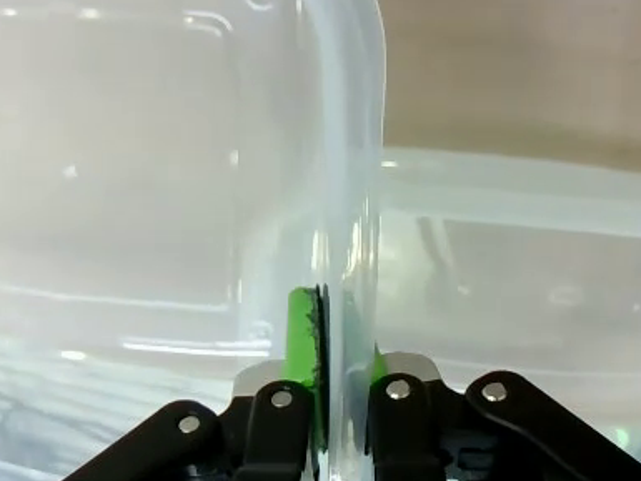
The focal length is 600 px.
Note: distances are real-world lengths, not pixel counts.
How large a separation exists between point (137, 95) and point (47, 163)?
0.064 meters

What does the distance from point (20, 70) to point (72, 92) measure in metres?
0.030

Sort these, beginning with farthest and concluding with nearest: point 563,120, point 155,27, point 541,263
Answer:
1. point 541,263
2. point 563,120
3. point 155,27

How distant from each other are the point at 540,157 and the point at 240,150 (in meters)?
0.154

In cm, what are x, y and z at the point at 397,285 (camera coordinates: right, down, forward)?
(4.4, 2.6, 35.0)

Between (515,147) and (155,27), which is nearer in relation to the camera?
(155,27)

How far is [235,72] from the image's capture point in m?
0.259

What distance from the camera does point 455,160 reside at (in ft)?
0.991

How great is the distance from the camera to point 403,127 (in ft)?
0.989

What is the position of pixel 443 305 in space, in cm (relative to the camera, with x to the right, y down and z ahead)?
(7.3, 3.9, 35.4)

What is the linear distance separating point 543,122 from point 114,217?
226 mm

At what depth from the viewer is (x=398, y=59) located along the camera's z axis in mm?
283

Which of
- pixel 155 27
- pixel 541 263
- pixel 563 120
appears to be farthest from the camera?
pixel 541 263

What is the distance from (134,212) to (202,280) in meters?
0.051

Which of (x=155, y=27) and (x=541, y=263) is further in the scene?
(x=541, y=263)

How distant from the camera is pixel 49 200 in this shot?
0.298m

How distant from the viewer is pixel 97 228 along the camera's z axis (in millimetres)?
305

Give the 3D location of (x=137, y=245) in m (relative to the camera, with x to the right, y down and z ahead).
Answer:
(-0.096, 0.003, 0.308)

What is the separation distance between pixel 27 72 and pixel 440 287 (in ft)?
0.829

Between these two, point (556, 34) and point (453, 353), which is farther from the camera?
point (453, 353)

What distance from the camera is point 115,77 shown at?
0.263 meters

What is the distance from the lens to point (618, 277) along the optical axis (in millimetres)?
331

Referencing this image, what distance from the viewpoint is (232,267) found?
0.308m
